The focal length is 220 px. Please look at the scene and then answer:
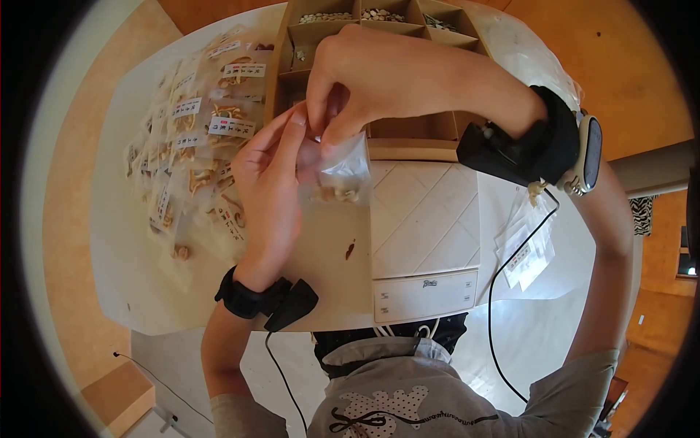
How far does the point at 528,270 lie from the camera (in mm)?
269

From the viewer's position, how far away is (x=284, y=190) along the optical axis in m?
0.15

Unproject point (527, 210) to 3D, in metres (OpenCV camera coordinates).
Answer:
(0.245, -0.011, 0.269)

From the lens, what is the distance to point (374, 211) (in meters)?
0.22

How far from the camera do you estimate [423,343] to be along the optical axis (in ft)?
1.18

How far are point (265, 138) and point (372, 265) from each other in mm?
155

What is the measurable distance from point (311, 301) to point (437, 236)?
0.484 feet

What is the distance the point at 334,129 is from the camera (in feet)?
0.47

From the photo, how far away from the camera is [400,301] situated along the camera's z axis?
0.23 m

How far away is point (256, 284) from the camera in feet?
0.55

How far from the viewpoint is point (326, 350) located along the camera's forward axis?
1.291ft

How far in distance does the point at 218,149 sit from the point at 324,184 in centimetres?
12.1

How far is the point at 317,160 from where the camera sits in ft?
0.60

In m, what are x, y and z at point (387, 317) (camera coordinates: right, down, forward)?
(0.027, 0.110, 0.231)

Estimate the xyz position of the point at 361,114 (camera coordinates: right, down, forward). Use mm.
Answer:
(-1, -62, 125)
